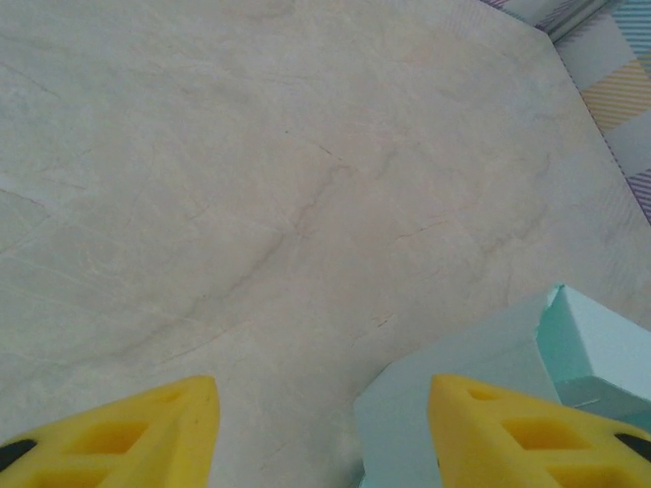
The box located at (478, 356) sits 15.1 cm from the camera.
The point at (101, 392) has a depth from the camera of 14.5 cm.
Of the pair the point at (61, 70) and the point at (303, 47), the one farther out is the point at (303, 47).
